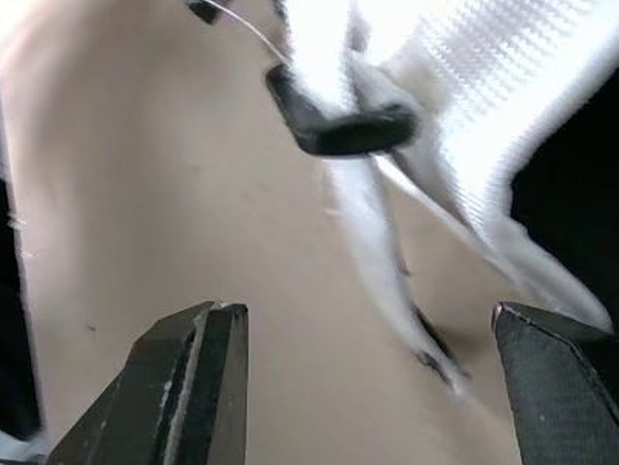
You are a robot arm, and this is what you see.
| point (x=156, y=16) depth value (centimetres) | 21.7 |
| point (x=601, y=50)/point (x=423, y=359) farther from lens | point (x=423, y=359) |
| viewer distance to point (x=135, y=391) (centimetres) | 6.7 |
